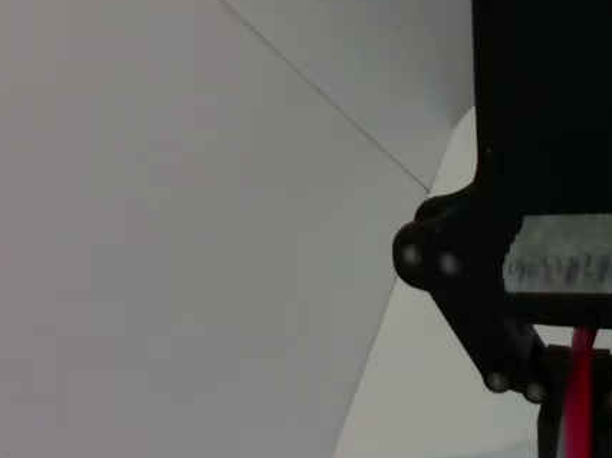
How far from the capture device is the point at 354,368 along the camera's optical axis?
0.538 metres

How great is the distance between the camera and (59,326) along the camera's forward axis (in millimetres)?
422

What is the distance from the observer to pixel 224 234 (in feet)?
1.703

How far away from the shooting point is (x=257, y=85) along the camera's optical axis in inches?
23.80

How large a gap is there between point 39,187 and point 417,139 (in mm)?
347

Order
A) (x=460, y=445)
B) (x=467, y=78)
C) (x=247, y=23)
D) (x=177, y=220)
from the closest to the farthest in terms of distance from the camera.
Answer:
1. (x=460, y=445)
2. (x=177, y=220)
3. (x=247, y=23)
4. (x=467, y=78)

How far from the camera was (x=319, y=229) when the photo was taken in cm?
57.6

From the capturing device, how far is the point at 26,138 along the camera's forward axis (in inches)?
18.00

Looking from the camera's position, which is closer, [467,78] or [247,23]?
[247,23]

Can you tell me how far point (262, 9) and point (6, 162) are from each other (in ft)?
0.888

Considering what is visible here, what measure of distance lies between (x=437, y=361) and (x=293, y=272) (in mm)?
111

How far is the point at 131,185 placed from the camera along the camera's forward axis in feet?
1.602

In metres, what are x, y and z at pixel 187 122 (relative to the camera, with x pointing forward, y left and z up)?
(0.541, 0.073, 0.066)

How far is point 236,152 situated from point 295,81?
104 mm

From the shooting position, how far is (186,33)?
579 mm

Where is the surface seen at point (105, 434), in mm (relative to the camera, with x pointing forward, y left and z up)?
(414, 94, -96)

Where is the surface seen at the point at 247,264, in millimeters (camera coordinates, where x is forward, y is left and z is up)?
(519, 35, -21)

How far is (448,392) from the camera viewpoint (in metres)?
0.449

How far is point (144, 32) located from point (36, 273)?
196mm

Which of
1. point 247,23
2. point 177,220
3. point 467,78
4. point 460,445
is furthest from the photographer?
point 467,78

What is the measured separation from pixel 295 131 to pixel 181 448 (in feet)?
0.825

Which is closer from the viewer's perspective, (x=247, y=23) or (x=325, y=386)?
(x=325, y=386)

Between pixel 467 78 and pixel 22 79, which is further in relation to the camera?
pixel 467 78
